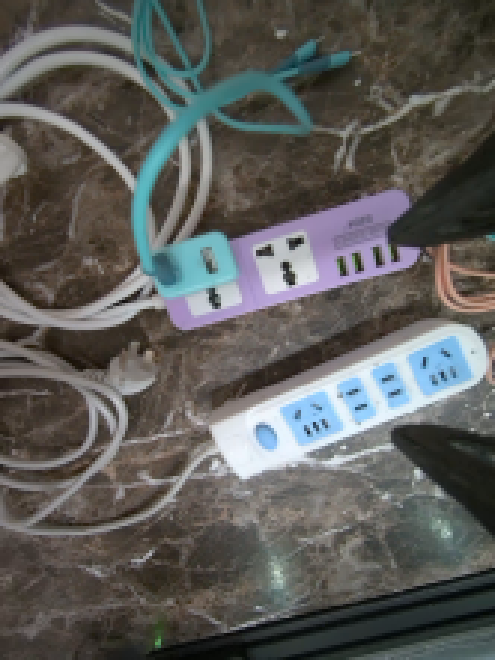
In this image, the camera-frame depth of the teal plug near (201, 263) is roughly 5.5 inches.
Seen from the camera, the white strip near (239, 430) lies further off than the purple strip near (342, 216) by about 1.0 inches.
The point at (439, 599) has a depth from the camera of 10.2 inches.
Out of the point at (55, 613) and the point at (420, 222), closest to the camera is the point at (420, 222).
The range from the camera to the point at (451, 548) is 9.8 inches.
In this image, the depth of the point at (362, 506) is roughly 9.6 inches.
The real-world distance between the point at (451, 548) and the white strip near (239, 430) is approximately 8.8 inches.
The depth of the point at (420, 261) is 8.2 inches.
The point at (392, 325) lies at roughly 8.5 inches from the camera.
